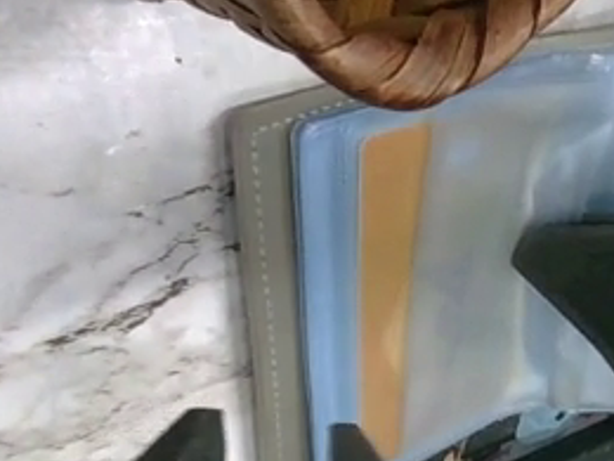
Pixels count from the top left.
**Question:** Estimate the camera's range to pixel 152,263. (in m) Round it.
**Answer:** approx. 0.18 meters

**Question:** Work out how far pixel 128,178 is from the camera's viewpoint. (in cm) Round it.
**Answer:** approx. 17 centimeters

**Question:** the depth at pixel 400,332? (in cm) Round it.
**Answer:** approx. 22 centimeters

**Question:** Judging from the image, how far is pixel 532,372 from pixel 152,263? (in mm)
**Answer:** approx. 116 millimeters

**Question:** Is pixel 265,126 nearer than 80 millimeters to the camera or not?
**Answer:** no

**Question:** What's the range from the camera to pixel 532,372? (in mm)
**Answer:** approx. 247 millimeters

